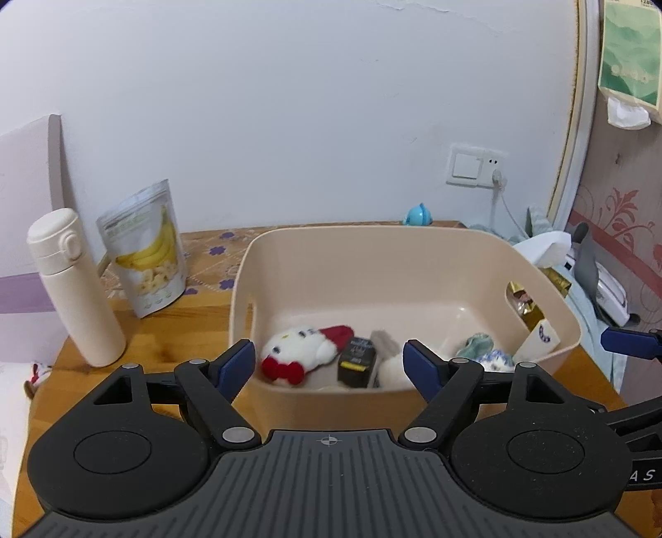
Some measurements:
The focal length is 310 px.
The real-world distance between the banana snack pouch at x=139, y=230 and the beige bin at x=433, y=286 is approximately 379 mm.
Side to side, the width of the small plush at x=295, y=351 is about 45 mm.
The camera sees the beige bin at a depth of 383 mm.
From the viewpoint of this photo, the white flask is 236 mm away.
Ranking the small plush at x=295, y=351 and the banana snack pouch by depth, the farther comes out as the banana snack pouch.
